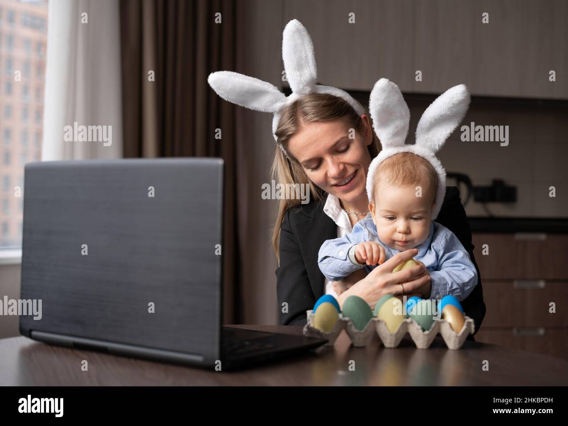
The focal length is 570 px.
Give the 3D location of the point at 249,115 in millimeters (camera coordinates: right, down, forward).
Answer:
(-196, -548, 3213)

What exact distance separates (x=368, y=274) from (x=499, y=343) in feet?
6.96

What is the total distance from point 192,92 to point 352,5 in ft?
3.44

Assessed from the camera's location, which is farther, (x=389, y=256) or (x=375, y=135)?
(x=375, y=135)

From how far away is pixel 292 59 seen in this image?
1.39 metres

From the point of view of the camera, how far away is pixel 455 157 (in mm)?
3622

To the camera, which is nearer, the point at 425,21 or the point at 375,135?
the point at 375,135

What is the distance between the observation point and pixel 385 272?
43.2 inches

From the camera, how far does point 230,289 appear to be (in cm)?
316

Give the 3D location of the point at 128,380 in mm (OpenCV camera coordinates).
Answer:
(-174, 188, 640)

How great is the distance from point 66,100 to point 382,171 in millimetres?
1650

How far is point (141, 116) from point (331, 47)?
1142 mm

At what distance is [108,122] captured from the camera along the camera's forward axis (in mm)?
2557

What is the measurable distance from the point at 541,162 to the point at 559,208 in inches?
12.4

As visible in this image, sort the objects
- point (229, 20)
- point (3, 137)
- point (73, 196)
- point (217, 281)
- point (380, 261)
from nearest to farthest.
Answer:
point (217, 281), point (73, 196), point (380, 261), point (3, 137), point (229, 20)

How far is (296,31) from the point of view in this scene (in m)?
1.38

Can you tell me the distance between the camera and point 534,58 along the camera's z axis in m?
3.36

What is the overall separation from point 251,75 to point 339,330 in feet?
8.16

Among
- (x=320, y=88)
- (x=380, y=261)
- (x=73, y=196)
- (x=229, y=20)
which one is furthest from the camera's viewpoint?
(x=229, y=20)

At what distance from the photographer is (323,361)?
0.75 meters

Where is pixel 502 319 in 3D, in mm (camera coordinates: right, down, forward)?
(1175, 572, 3067)

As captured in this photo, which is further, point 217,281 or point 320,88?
point 320,88

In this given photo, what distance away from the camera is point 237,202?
3.19m
